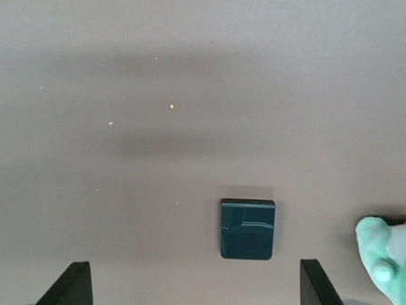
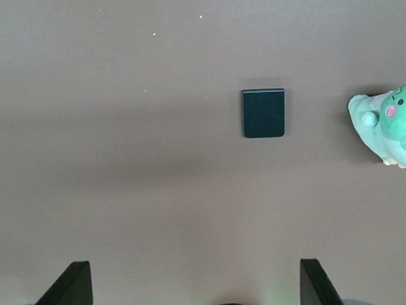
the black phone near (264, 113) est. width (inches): 2.8
